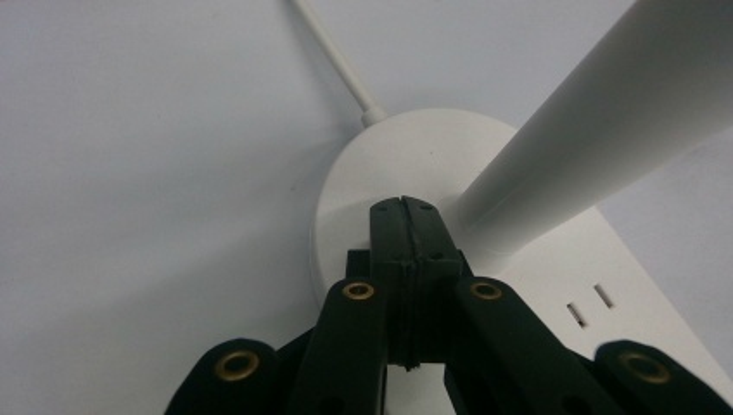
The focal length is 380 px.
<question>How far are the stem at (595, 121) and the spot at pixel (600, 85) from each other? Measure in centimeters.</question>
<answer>0.6</answer>
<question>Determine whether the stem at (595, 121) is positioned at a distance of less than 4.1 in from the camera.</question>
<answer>Yes</answer>
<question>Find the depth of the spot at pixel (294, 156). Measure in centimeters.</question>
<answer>15.4</answer>
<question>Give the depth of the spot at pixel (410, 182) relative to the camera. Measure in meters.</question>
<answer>0.123</answer>
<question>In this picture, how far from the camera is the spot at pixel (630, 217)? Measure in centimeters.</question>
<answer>17.1</answer>
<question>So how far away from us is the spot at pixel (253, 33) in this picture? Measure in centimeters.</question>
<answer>17.7</answer>
